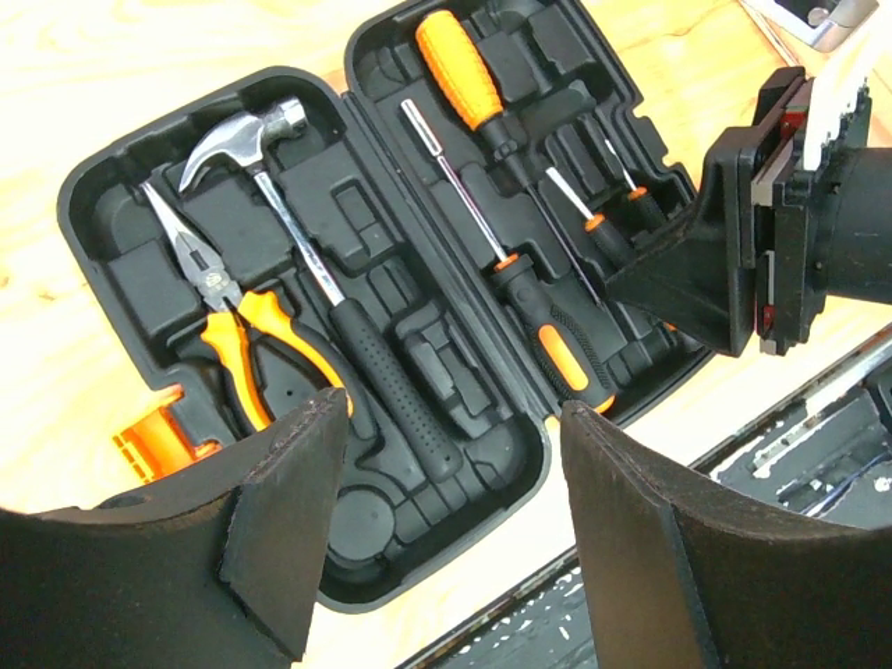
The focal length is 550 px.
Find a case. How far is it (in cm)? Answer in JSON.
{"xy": [388, 223], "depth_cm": 28.2}
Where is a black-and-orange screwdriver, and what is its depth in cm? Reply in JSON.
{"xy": [567, 358], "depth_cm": 28.7}
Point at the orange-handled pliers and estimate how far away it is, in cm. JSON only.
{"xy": [202, 265], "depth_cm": 26.1}
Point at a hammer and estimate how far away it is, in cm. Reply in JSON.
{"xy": [243, 135], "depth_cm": 26.8}
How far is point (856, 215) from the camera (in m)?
0.188
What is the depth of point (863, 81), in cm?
20.0
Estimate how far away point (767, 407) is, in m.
0.361
